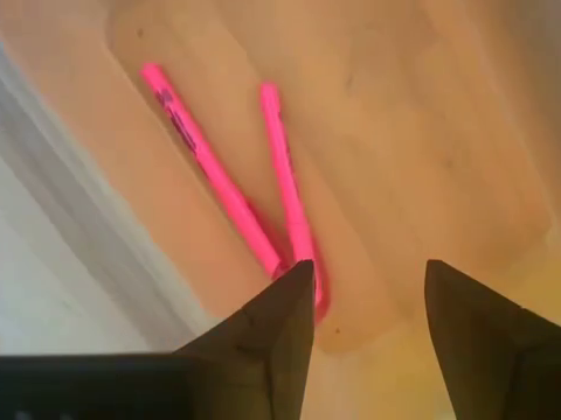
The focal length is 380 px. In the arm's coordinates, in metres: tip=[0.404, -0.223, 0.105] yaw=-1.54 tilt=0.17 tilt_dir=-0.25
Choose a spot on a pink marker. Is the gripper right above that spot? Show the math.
Pink marker: pixel (229, 194)
Where the gripper would land: (344, 206)
Error right in the image ≈ -0.064 m
Error up in the image ≈ 0.009 m
Image right, in the arm's axes = (cos(yaw), sin(yaw)) = (cos(-1.54), sin(-1.54)) = (0.031, -1.000)
Image up, in the arm's axes = (-sin(yaw), cos(yaw)) = (1.000, 0.031)
Move = error right * image right + error up * image up = -0.064 * (0.031, -1.000) + 0.009 * (1.000, 0.031) = (0.007, 0.064) m
New position = tip + move = (0.404, -0.223) + (0.007, 0.064) = (0.411, -0.159) m
Length of the move = sqrt(0.007^2 + 0.064^2) = 0.064 m
Lined up (within 0.02 m)? 0.064 >= 0.02, so no
